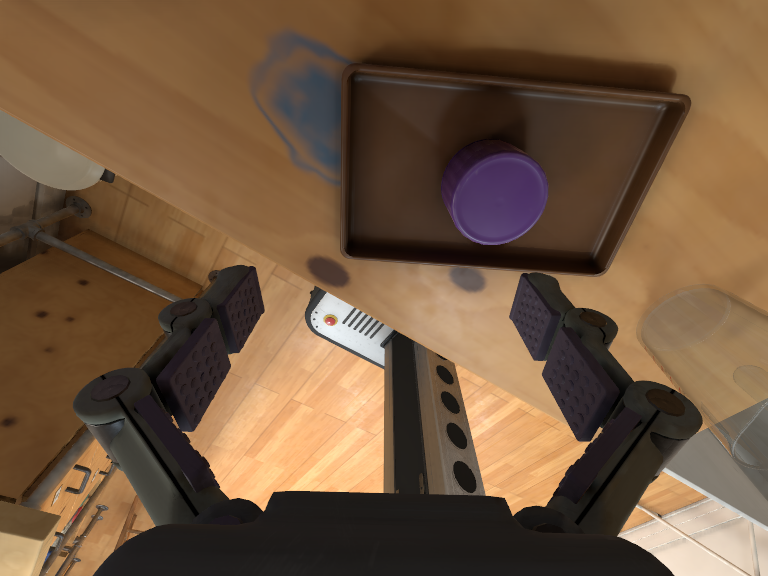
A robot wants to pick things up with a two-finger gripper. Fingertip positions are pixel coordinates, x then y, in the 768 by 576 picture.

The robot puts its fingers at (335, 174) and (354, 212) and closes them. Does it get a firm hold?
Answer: No

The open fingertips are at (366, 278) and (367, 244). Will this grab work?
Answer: No

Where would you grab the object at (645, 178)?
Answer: [[508, 108], [521, 55]]

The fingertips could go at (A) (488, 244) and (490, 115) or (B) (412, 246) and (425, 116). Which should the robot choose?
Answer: A

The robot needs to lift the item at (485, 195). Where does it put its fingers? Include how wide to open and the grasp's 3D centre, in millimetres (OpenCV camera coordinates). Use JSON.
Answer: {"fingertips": [[441, 227], [536, 139]], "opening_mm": 79, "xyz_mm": [67, -67, 219]}

